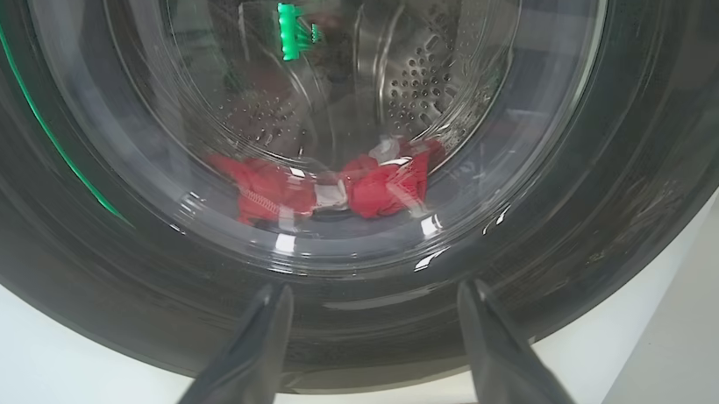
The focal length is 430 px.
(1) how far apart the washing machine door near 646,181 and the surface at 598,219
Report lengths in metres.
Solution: I'd say 0.036 metres.
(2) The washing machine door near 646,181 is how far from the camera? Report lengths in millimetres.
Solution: It's 260 millimetres away.
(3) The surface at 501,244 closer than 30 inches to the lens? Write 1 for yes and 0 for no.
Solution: 1
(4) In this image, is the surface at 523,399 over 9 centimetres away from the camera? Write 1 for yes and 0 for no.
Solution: 0
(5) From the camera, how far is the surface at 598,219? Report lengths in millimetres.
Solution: The camera is 273 millimetres from the surface at 598,219.
